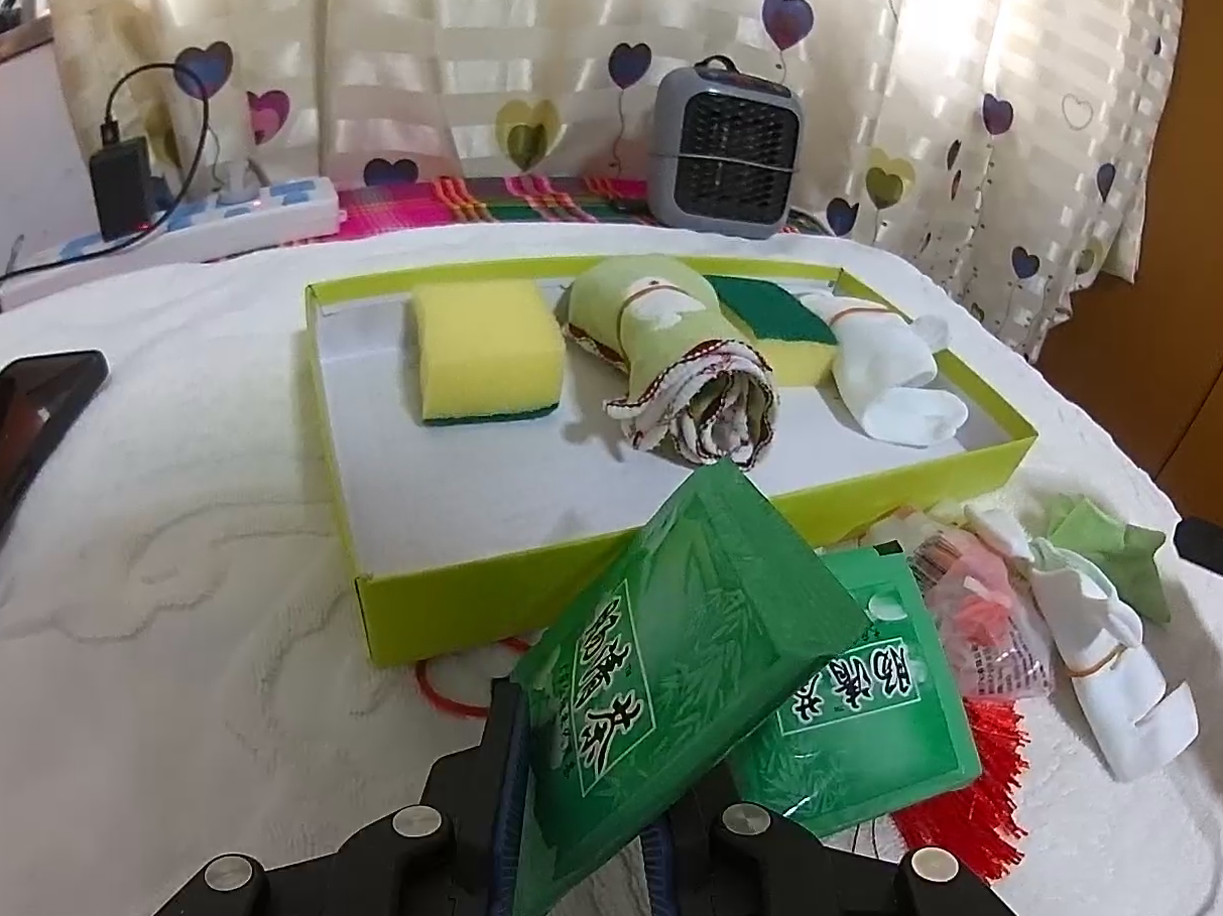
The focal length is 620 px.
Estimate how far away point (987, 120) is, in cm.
58.5
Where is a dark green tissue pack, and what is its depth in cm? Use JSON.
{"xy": [874, 736], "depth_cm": 13.5}
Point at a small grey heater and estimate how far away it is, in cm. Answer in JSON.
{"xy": [723, 158], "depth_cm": 38.0}
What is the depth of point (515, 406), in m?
0.20
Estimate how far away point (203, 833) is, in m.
0.11
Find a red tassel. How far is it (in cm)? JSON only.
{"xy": [969, 822], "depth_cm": 13.1}
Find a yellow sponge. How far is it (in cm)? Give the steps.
Location: (487, 340)
Opposite edges: (419, 355), (564, 345)
Size in the image = √((564 - 419)² + (355 - 345)²) = 145 px
Actual size ≈ 4.8 cm
Depth = focal length × actual size / size in the image = 620 × 4.8 / 145 = 20.5 cm
